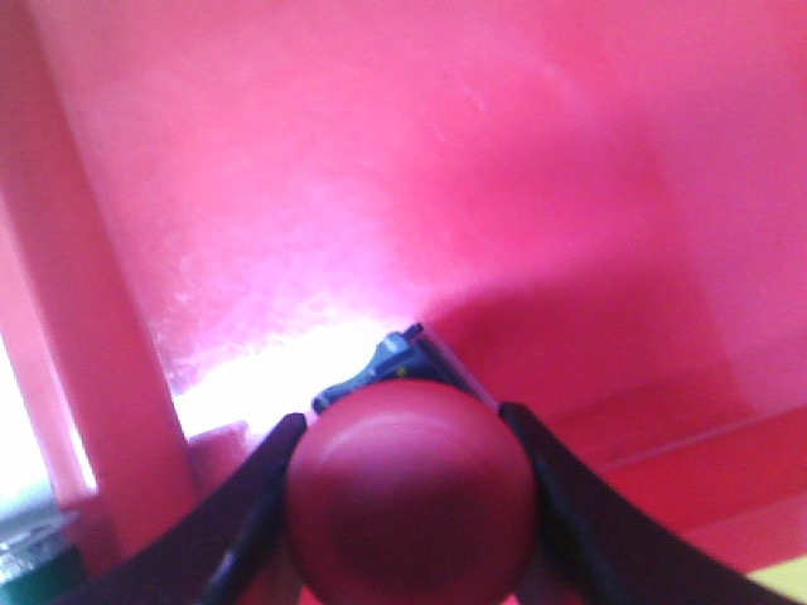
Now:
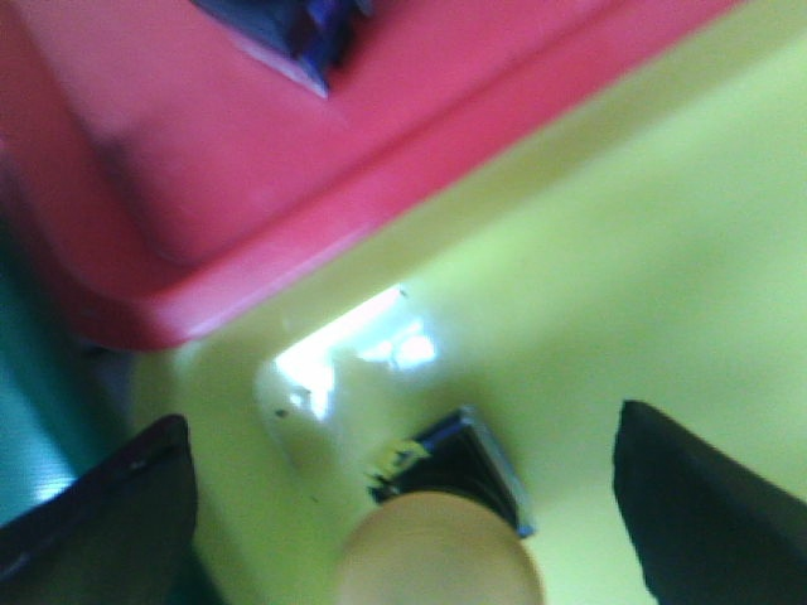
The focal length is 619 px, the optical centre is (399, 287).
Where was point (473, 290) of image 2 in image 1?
out of view
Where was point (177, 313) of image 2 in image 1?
out of view
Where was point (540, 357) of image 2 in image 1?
out of view
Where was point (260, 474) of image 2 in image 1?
out of view
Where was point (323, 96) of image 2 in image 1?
hidden
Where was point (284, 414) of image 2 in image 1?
out of view
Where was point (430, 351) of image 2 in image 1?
out of view
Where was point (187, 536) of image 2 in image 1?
on the gripper
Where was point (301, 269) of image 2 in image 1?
out of view
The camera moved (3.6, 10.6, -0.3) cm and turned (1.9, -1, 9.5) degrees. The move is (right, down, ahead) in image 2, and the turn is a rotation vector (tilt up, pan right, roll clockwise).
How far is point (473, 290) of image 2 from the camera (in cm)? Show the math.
Same point in image 1: out of view, so can't triangulate
Depth by eye ≈ 18.2 cm
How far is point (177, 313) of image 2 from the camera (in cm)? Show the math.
Same point in image 1: out of view, so can't triangulate
Depth by eye ≈ 16.0 cm
